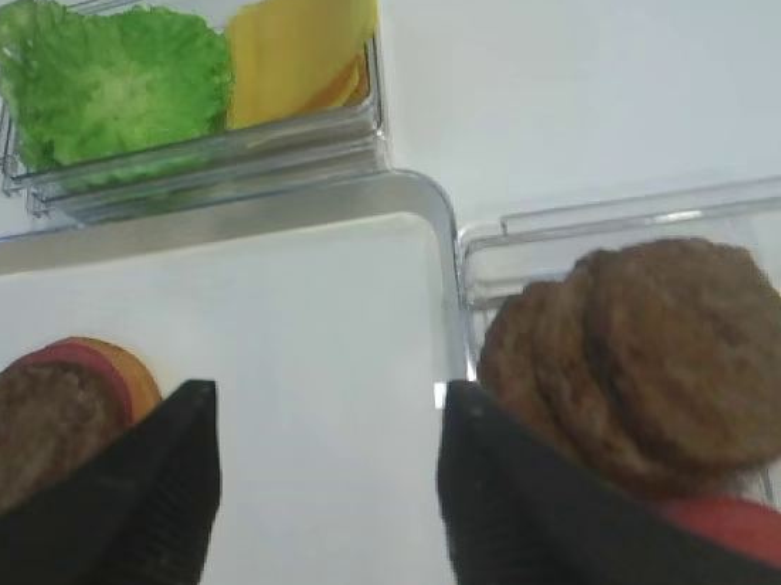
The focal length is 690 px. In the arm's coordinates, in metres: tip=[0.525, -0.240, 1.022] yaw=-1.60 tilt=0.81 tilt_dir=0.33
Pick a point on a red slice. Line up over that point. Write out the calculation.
Red slice: at (742, 526)
Going straight down, the gripper lands at: (484, 504)
Offset right in the image ≈ 0.092 m
Offset up in the image ≈ -0.009 m
Image right, in the arm's axes = (cos(yaw), sin(yaw)) = (cos(-1.60), sin(-1.60)) = (-0.029, -1.000)
Image up, in the arm's axes = (-sin(yaw), cos(yaw)) = (1.000, -0.029)
Move = offset right × image right + offset up × image up = 0.092 × (-0.029, -1.000) + (-0.009) × (1.000, -0.029) = (-0.012, -0.092) m
Target = tip + move = (0.525, -0.240) + (-0.012, -0.092) = (0.513, -0.332) m
Distance to move = √((-0.012)² + (-0.092)²) = 0.093 m
Lined up to begin with (within 0.02 m)? 0.093 ≥ 0.02, so no
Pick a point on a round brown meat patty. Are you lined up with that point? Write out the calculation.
Round brown meat patty: at (33, 422)
Going straight down, the gripper lands at: (484, 504)
Offset right in the image ≈ -0.197 m
Offset up in the image ≈ 0.036 m
Image right, in the arm's axes = (cos(yaw), sin(yaw)) = (cos(-1.60), sin(-1.60)) = (-0.029, -1.000)
Image up, in the arm's axes = (-sin(yaw), cos(yaw)) = (1.000, -0.029)
Move = offset right × image right + offset up × image up = -0.197 × (-0.029, -1.000) + 0.036 × (1.000, -0.029) = (0.042, 0.196) m
Target = tip + move = (0.525, -0.240) + (0.042, 0.196) = (0.567, -0.044) m
Distance to move = √(0.042² + 0.196²) = 0.200 m
Lined up (within 0.02 m)? 0.200 ≥ 0.02, so no
